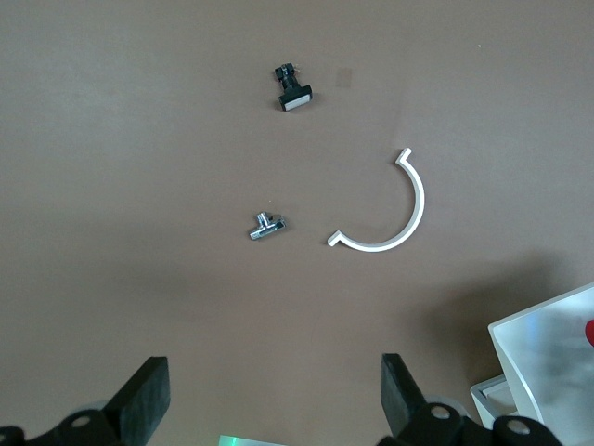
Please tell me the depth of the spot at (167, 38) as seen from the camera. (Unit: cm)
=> 54.3 centimeters
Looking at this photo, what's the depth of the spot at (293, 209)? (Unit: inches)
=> 22.9 inches
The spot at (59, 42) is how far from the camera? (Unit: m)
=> 0.543 meters
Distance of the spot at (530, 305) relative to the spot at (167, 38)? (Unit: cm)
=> 73.2 centimeters
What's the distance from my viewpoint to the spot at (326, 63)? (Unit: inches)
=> 21.7 inches
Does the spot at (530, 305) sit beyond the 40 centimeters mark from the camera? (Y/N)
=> Y
